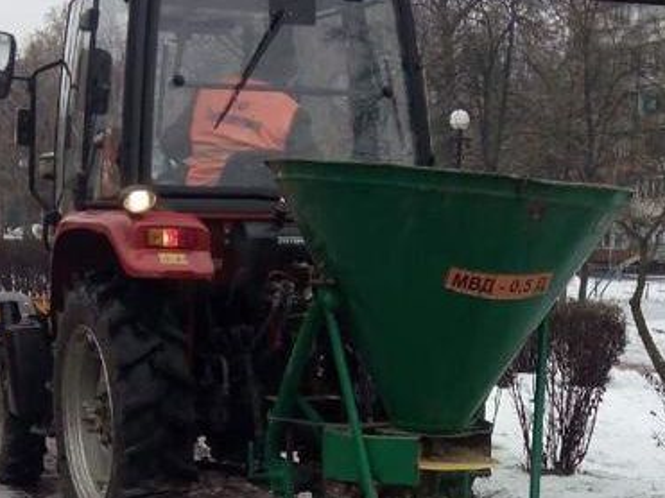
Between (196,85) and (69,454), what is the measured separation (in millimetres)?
1899

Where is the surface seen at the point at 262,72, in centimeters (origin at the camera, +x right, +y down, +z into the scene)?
(-32, -82, 543)

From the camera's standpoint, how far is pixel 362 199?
13.7 ft

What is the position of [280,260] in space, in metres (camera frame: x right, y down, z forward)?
(-0.23, 0.05, 5.18)

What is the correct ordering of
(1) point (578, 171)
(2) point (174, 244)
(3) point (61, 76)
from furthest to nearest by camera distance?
1. (1) point (578, 171)
2. (3) point (61, 76)
3. (2) point (174, 244)

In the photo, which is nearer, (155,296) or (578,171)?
(155,296)

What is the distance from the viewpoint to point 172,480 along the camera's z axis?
199 inches

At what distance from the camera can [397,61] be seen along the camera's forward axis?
573 centimetres

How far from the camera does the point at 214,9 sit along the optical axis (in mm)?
5441

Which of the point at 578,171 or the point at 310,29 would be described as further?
the point at 578,171

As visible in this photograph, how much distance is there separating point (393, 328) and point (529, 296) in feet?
1.67

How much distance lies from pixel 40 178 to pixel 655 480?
429cm

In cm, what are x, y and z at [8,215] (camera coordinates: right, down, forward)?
(-1414, -144, 5071)

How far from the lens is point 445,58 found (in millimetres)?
20577

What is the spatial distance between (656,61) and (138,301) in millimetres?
14144

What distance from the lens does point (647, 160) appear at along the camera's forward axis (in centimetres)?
1692

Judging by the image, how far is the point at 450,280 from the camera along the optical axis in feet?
13.8

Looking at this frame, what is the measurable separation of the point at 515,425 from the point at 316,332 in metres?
4.72

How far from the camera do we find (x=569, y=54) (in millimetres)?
18132

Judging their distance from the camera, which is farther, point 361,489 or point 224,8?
point 224,8

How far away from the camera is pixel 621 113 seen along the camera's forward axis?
18.0 m

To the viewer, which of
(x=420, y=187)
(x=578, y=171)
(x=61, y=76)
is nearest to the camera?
(x=420, y=187)

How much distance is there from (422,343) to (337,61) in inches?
71.2
